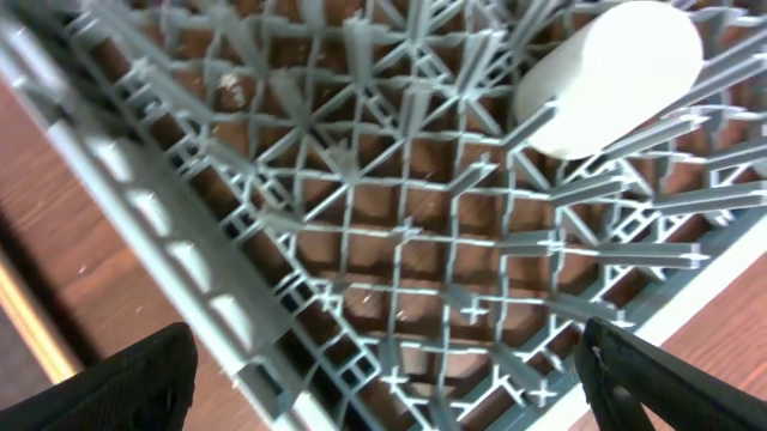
end effector centering move for the white cup near x=611, y=77 (cm):
11 to the right, 5 up
end effector tip to the rack near x=396, y=228 distance (cm):
19
the white cup near x=611, y=77 depth along approach from the fingertips (cm):
13
